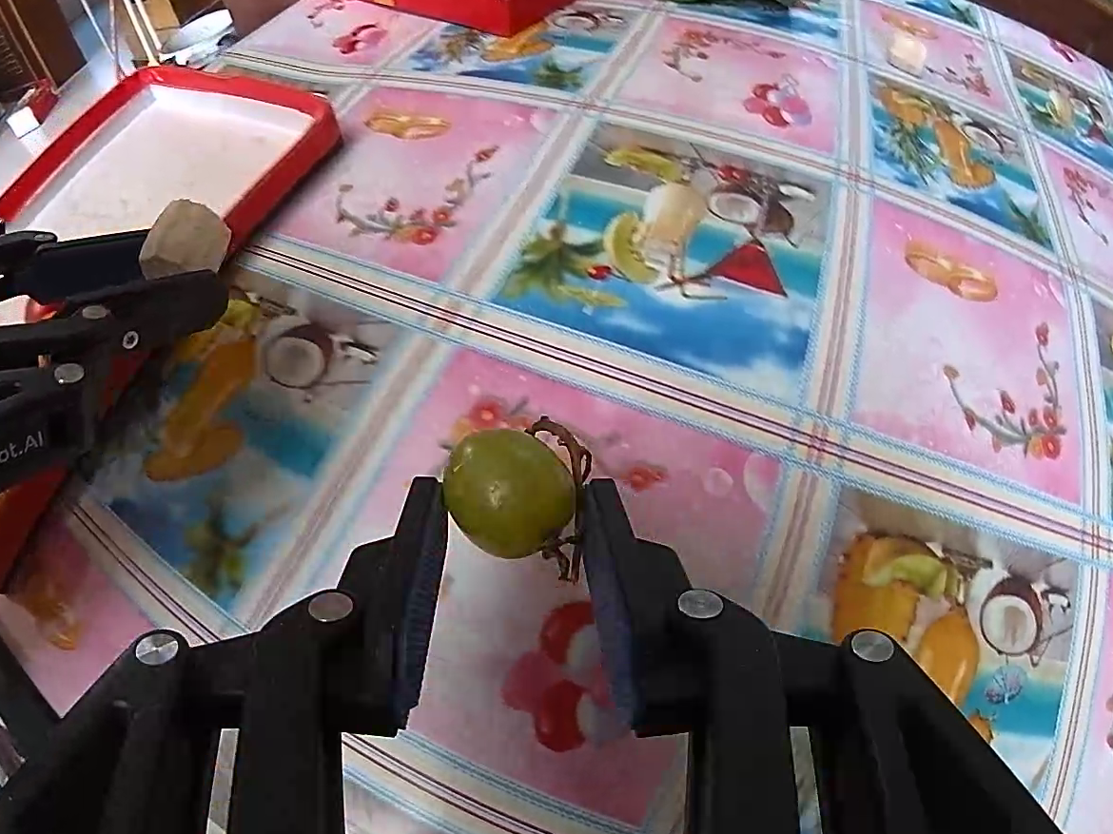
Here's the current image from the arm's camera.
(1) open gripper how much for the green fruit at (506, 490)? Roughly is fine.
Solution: Roughly 1 in.
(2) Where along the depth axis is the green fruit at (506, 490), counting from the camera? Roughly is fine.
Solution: Roughly 4 in.
